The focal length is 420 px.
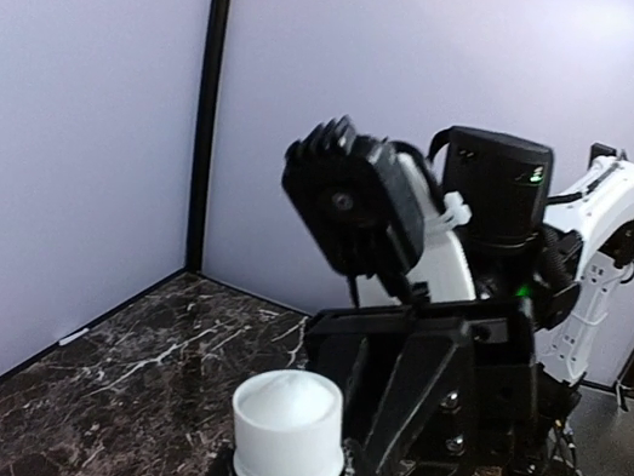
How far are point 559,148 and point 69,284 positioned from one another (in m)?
0.874

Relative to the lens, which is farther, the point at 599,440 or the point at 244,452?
the point at 599,440

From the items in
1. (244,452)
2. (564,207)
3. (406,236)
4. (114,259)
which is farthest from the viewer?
(114,259)

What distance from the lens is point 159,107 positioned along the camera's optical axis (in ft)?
2.359

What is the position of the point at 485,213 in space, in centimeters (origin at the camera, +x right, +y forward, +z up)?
(8.8, 20.6, 1.3)

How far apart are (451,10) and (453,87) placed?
141 millimetres

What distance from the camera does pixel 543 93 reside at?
617mm

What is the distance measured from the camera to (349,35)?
709mm

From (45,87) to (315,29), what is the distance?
1.621 feet

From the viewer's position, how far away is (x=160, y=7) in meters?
0.630

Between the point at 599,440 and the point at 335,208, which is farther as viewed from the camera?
the point at 599,440

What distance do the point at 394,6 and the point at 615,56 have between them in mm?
406

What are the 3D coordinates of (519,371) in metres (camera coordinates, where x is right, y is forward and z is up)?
(0.080, 0.145, -0.052)

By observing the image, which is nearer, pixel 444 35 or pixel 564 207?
pixel 564 207

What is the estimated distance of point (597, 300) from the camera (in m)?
0.434

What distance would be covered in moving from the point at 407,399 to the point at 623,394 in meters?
0.875

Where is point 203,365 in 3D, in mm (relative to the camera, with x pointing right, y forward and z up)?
(-179, 625, -203)

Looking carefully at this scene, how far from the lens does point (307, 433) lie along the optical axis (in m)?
0.068

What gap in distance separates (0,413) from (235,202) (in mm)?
633

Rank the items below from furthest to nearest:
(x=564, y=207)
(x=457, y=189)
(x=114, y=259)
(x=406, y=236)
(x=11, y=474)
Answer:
1. (x=114, y=259)
2. (x=11, y=474)
3. (x=564, y=207)
4. (x=457, y=189)
5. (x=406, y=236)

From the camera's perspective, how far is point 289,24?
2.434ft

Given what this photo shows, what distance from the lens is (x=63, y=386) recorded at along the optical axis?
49.9 cm

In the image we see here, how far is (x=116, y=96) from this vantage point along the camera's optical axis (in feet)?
2.006
